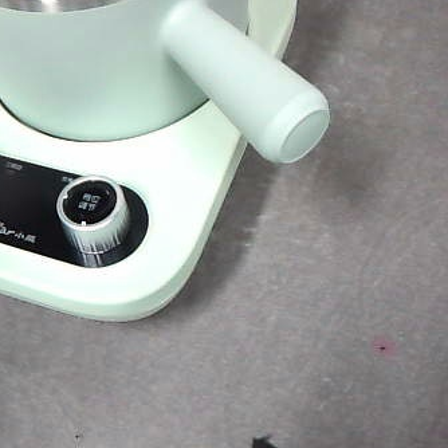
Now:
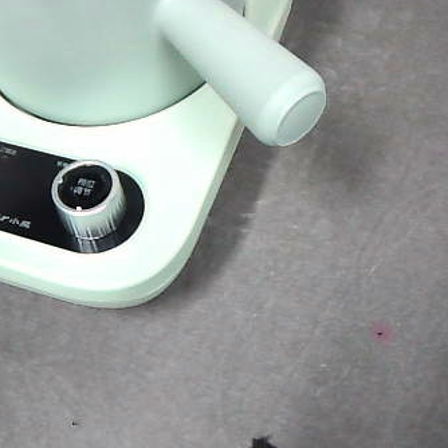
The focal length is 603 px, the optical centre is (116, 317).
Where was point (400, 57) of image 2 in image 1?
[401, 74]
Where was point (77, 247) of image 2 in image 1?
[81, 261]
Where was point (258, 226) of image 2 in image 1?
[260, 240]
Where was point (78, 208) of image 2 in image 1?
[83, 223]
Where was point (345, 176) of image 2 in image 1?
[347, 191]
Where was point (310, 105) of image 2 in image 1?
[314, 123]
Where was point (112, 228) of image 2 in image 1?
[116, 243]
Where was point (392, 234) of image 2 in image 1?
[394, 249]
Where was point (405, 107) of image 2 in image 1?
[407, 124]
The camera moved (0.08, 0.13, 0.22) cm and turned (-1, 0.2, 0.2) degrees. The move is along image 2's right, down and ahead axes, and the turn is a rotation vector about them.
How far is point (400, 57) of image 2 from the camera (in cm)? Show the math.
Same point in image 1: (401, 74)
Lens distortion: small
Without the rotation = (401, 74) rotated by (1, -0.2, -0.2) degrees = (400, 61)
Shift in y = 61 − 57 = 4 px, too small to triangulate
Estimated depth ≈ 38.1 cm
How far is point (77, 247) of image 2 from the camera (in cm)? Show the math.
Same point in image 1: (81, 261)
Lens distortion: small
Without the rotation = (81, 261) rotated by (1, -0.2, -0.2) degrees = (79, 250)
Shift in y = 250 − 247 = 3 px, too small to triangulate
Estimated depth ≈ 29.2 cm
